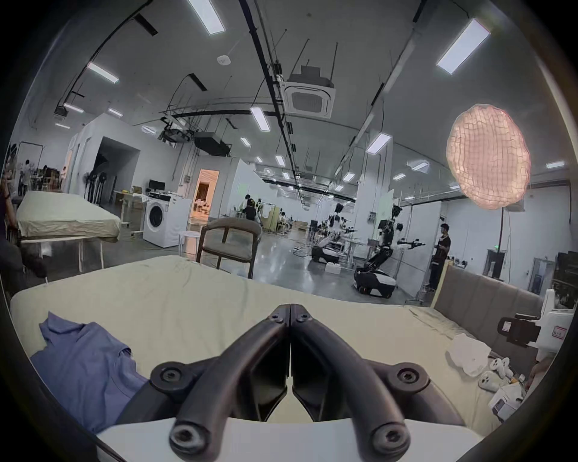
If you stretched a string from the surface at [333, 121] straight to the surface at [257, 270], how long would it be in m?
around 6.11 metres
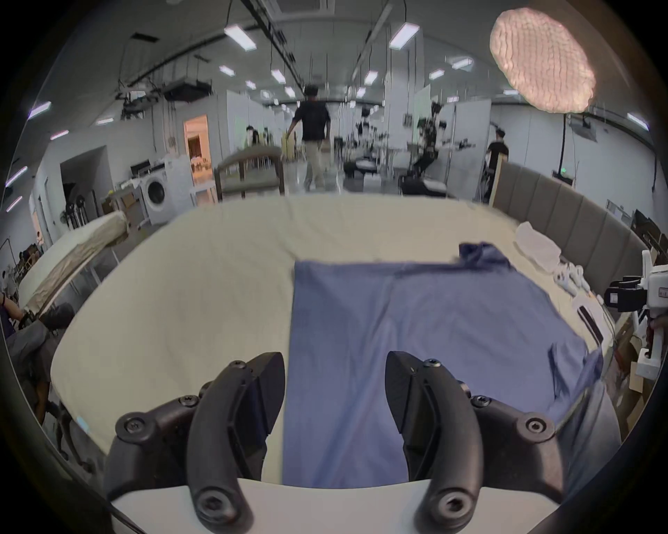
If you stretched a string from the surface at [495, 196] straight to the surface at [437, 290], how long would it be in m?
around 1.22 metres
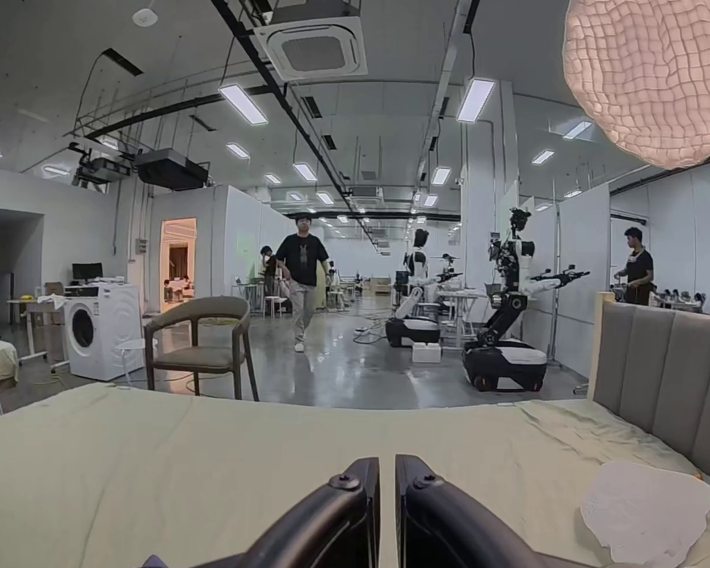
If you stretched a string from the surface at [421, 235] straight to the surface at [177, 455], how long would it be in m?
around 4.02 metres
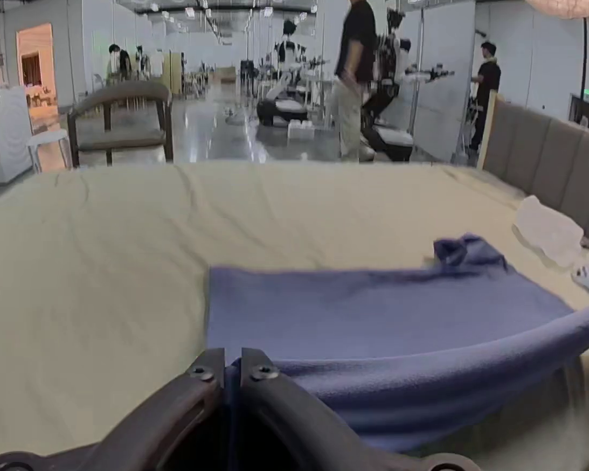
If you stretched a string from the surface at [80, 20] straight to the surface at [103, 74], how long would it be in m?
around 1.49 metres
